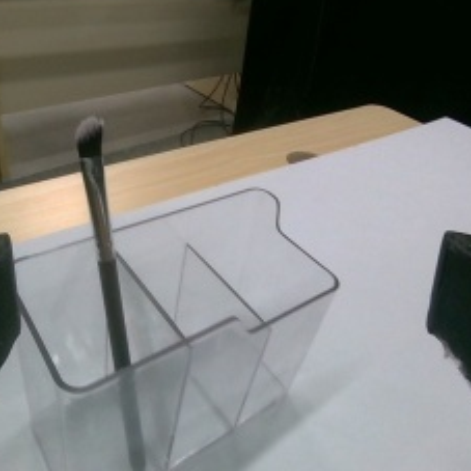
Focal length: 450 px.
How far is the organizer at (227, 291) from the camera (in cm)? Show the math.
Actual size ≈ 10.9 cm
Opposite edges: (144, 220), (210, 443)
Size in the image = sqrt((210 - 144)^2 + (443 - 220)^2) = 233 px
Distance from the camera = focal length * actual size / size in the image = 450 * 10.9 / 233 = 21.1 cm
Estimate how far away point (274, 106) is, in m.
1.55
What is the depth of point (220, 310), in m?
0.21
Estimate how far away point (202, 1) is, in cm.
165.1
